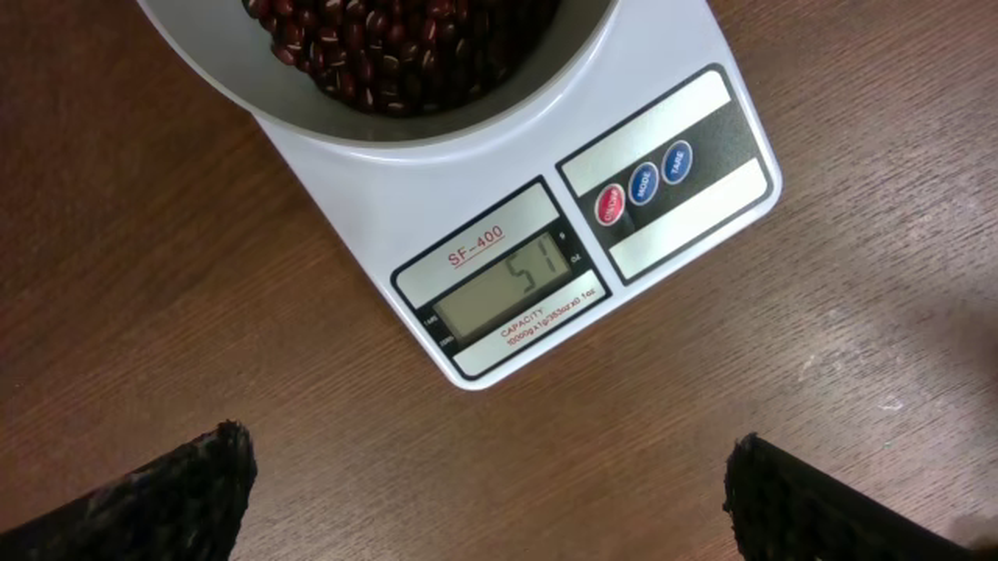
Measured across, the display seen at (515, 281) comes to 18 millimetres.
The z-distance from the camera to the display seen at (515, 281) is 195 millimetres.
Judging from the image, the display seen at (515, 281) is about 52 millimetres long.
